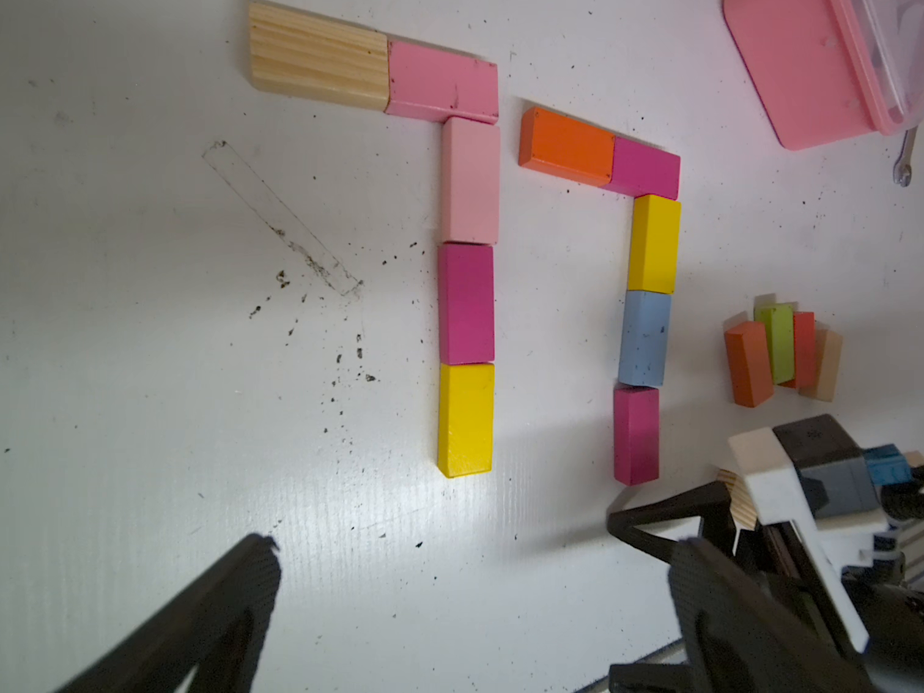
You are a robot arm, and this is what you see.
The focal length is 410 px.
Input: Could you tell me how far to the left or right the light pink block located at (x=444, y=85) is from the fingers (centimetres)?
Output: Left by 1.6 cm.
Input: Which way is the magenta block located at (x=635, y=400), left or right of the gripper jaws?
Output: Right.
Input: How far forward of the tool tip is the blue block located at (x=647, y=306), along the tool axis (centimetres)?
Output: 19.0 cm.
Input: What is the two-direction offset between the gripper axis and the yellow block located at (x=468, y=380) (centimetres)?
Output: Left by 0.4 cm / down by 3.9 cm.
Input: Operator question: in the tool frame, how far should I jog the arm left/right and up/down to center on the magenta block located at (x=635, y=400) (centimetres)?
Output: Right by 10.8 cm / down by 8.1 cm.
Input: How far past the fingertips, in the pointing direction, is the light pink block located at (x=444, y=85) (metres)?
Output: 0.179 m.
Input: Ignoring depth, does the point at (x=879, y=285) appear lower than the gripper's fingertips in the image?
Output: No.
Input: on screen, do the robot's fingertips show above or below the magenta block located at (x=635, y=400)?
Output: Below.
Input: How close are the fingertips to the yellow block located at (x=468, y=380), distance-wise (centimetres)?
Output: 13.1 cm.
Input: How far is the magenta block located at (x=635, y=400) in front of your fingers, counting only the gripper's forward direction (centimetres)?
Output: 16.4 cm.
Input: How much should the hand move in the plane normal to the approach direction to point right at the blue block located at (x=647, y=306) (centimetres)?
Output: Right by 11.6 cm / down by 2.7 cm.
